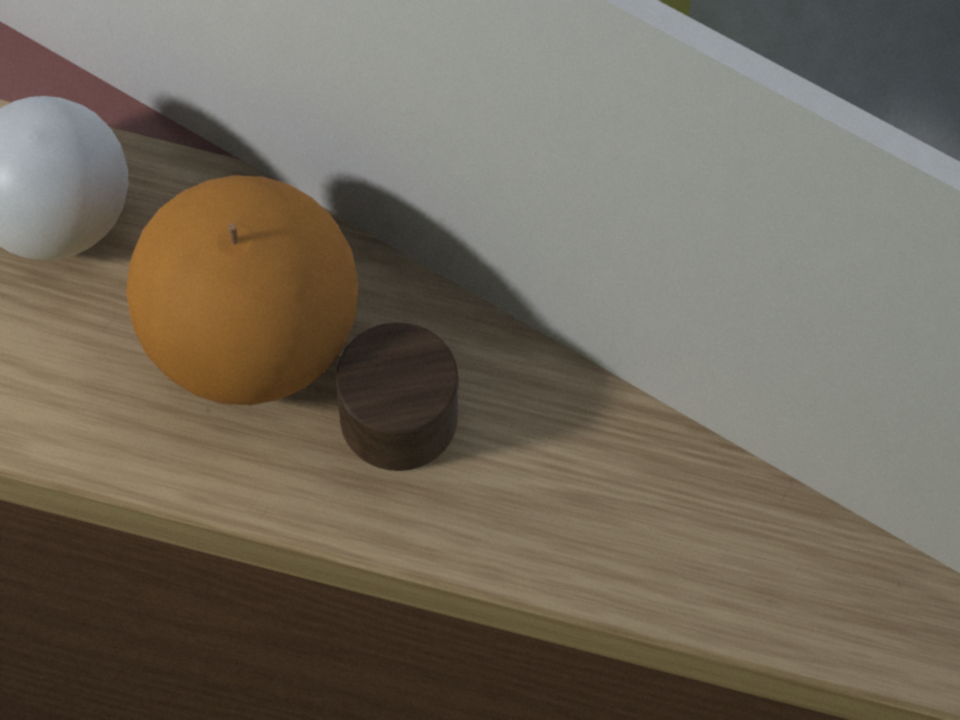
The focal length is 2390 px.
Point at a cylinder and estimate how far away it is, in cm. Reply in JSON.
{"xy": [397, 396], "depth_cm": 79.2}
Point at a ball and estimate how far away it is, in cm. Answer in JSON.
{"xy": [57, 178], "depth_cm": 80.4}
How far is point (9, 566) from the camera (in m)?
1.710
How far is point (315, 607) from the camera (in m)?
1.700
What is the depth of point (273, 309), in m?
0.771
